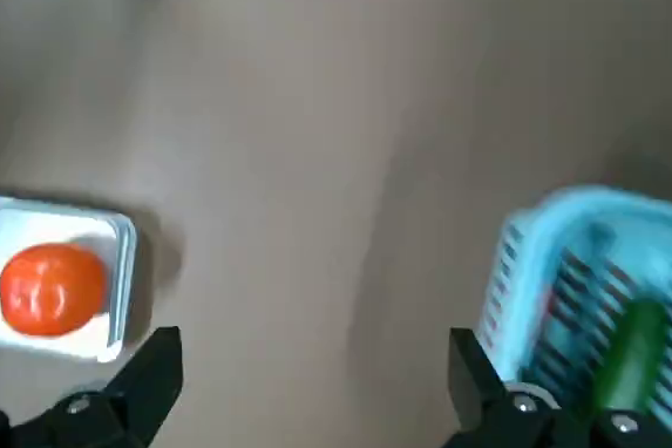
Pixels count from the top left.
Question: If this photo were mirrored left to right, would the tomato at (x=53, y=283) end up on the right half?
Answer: Yes

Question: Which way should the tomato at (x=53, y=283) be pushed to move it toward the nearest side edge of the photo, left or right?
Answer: Left

